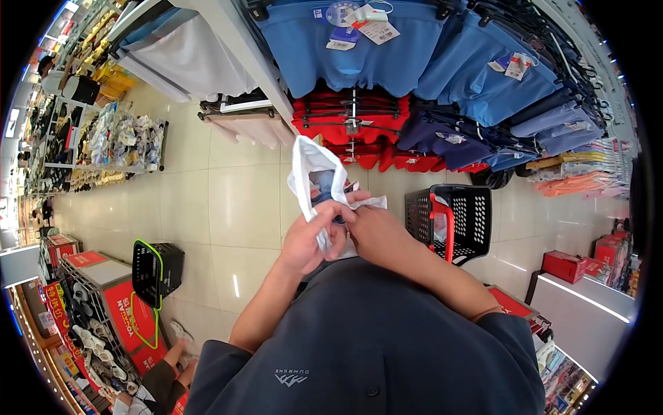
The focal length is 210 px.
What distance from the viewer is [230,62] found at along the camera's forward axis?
1.091ft

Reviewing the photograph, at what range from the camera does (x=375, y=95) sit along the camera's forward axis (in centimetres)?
55.4

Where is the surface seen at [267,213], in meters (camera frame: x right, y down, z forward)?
(-0.374, 0.056, 1.435)

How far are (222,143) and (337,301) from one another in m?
1.54

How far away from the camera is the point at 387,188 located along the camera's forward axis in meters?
1.35

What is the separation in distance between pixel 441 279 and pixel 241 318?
13.35 inches

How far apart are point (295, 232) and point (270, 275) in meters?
0.09

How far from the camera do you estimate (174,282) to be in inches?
53.58

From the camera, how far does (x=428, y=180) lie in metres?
1.26

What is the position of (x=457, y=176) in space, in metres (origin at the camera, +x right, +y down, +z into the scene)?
(0.981, -0.210, 1.302)

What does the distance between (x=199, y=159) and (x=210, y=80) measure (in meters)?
1.28

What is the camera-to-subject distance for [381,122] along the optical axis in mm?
591

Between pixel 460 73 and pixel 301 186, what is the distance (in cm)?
44.2

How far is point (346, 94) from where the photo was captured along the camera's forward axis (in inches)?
20.75

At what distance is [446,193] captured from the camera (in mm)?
1281

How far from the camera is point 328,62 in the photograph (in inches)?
13.26

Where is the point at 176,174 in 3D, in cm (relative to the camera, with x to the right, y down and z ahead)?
(-123.0, -26.2, 148.4)
